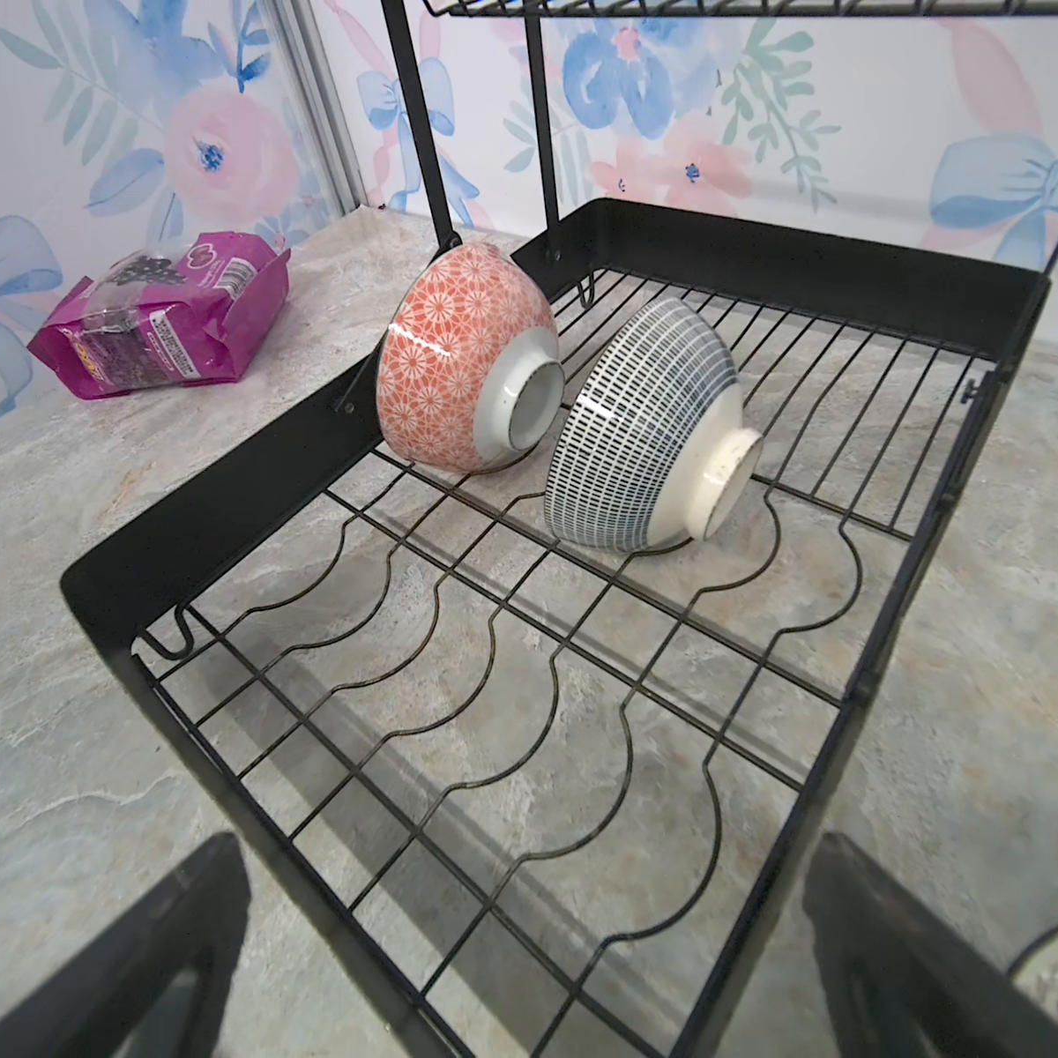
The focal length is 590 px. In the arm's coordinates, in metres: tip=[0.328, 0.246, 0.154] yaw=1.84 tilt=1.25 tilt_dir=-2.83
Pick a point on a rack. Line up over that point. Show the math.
Rack: at (520, 743)
Spot straight below the gripper: (591, 1018)
Error right in the picture ≈ -0.025 m
Error up in the picture ≈ 0.089 m
Picture right, in the arm's axes = (cos(yaw), sin(yaw)) = (cos(1.84), sin(1.84)) = (-0.266, 0.964)
Picture up, in the arm's axes = (-sin(yaw), cos(yaw)) = (-0.964, -0.266)
Move = error right × picture right + error up × picture up = -0.025 × (-0.266, 0.964) + 0.089 × (-0.964, -0.266) = (-0.079, -0.048) m
Target = tip + move = (0.328, 0.246) + (-0.079, -0.048) = (0.249, 0.198) m
Length of the move = √((-0.079)² + (-0.048)²) = 0.092 m
Lined up to begin with (within 0.02 m)? 0.092 ≥ 0.02, so no
